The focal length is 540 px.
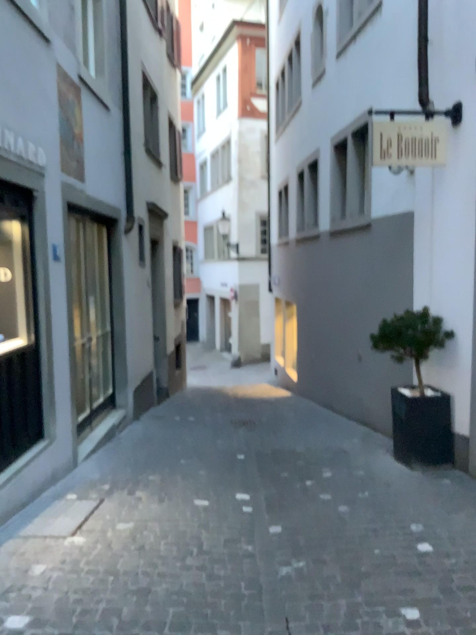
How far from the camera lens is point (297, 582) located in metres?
2.76

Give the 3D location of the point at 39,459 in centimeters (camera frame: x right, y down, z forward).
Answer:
(-159, 120, 433)

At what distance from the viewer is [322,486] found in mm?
4328

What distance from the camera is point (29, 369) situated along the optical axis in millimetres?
4328

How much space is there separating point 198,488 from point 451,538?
76.1 inches

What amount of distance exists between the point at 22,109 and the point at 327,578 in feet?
12.7

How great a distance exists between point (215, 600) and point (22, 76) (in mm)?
3919

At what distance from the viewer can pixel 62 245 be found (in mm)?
4793

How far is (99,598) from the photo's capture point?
259cm

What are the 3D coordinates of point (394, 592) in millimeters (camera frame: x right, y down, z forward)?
(768, 1378, 2619)

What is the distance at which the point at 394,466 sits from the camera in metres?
4.74

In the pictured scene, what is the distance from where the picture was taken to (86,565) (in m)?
2.92

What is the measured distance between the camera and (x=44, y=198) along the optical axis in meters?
4.47

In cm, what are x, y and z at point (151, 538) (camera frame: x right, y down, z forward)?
(-53, 140, 330)

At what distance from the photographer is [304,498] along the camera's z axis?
4.06 m

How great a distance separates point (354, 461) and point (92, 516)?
2.45m
